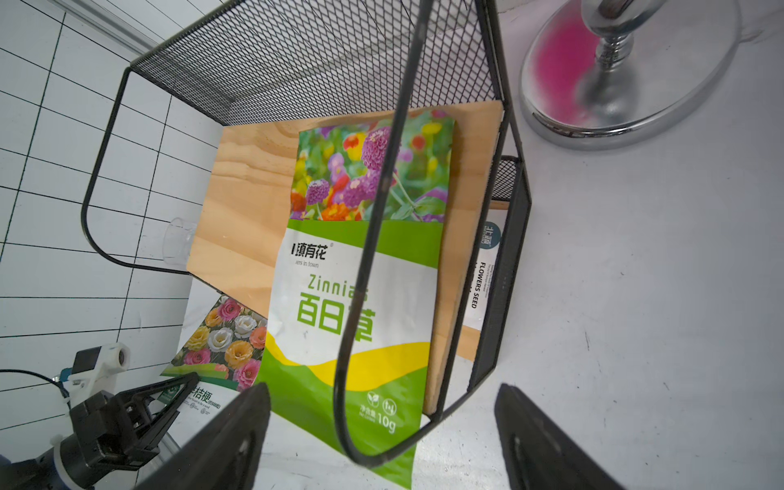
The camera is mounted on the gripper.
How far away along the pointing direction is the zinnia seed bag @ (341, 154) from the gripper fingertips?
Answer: Roughly 122 millimeters
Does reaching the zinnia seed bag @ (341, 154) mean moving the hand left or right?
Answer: Left
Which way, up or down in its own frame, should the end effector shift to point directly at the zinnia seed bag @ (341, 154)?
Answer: Up
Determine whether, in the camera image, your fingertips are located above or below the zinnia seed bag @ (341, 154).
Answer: Below
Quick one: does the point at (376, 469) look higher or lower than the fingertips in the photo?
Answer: Lower
